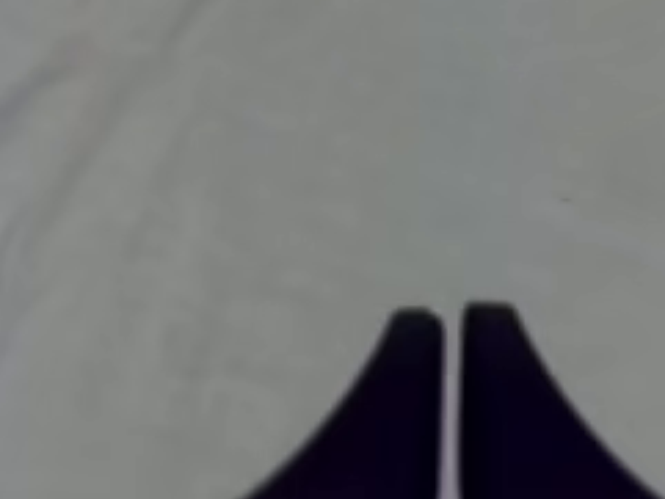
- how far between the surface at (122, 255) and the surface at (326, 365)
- 6.9 centimeters.
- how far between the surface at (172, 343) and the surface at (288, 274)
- 4.0 centimeters.
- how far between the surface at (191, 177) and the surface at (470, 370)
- 24.2 centimeters.
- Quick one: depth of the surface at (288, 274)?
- 31.3 centimeters.
